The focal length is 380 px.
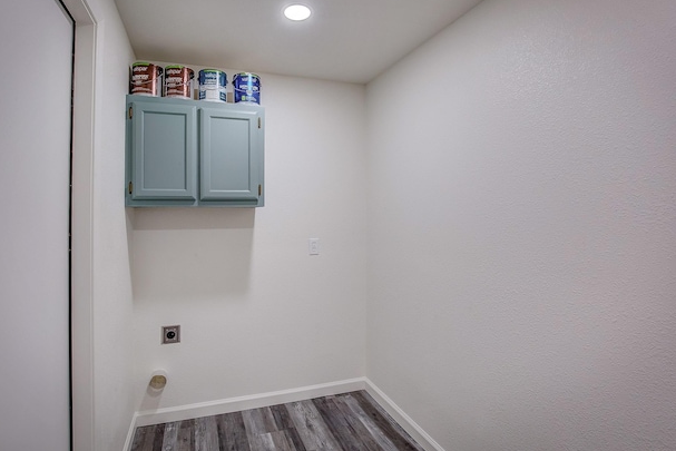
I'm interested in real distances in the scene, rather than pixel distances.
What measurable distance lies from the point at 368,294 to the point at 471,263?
3.83ft

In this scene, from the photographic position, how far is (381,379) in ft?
8.88

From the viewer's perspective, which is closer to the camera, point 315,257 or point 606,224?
point 606,224

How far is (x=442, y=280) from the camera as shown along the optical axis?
2055 mm

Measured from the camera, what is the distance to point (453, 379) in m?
1.99

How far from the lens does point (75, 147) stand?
141 cm

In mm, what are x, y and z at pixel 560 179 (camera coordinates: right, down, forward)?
(826, -170, 1405)

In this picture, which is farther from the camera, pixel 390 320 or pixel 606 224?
pixel 390 320

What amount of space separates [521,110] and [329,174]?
4.88 feet

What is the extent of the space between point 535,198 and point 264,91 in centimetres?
190

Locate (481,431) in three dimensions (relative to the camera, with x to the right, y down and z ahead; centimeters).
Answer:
(68, 98, 180)

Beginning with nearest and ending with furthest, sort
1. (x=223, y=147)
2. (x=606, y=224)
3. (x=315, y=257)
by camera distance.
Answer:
(x=606, y=224), (x=223, y=147), (x=315, y=257)

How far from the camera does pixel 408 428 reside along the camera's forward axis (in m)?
2.34

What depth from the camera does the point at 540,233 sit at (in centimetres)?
149

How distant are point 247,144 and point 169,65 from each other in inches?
28.6

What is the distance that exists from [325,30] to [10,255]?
5.69ft

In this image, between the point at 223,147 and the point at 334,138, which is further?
the point at 334,138

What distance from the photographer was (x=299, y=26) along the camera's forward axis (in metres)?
1.98

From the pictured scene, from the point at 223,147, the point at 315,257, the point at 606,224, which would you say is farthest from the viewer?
the point at 315,257

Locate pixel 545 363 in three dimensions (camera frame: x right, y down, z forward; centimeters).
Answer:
(81, 54, 148)

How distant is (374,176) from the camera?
2765 millimetres

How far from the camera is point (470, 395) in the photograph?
187cm

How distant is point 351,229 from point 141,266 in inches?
57.4
